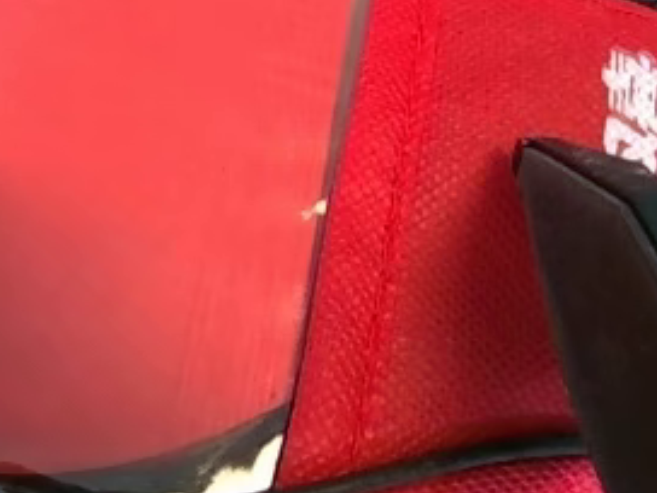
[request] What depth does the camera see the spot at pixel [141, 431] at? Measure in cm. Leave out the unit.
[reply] 11.3
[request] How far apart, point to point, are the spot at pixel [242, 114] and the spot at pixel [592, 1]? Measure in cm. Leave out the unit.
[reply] 5.5
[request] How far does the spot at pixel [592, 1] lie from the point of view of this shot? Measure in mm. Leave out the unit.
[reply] 145
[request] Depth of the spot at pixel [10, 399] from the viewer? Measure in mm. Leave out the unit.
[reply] 112
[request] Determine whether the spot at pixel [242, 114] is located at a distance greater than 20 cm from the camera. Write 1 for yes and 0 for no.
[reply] 0
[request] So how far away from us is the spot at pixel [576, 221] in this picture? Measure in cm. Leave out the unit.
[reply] 11.0
